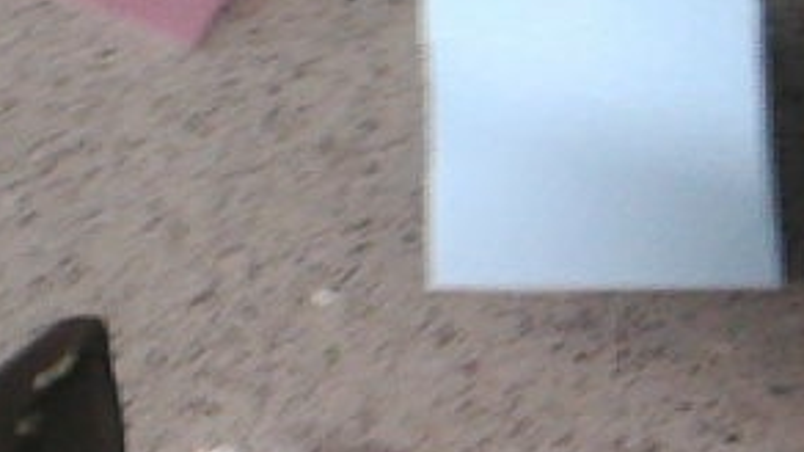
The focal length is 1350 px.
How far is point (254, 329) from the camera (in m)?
0.303
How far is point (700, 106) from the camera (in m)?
0.228
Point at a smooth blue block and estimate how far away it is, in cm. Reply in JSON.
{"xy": [598, 78], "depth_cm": 23.3}
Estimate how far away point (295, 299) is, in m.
0.302
